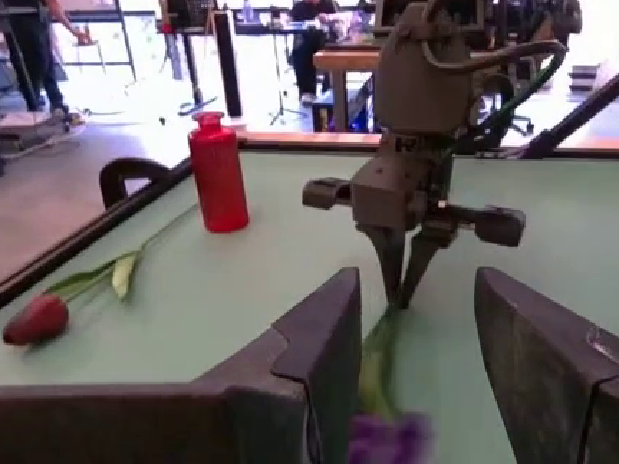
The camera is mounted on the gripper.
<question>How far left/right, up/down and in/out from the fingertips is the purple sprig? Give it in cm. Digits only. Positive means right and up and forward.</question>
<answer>-0.4, -13.1, 7.9</answer>
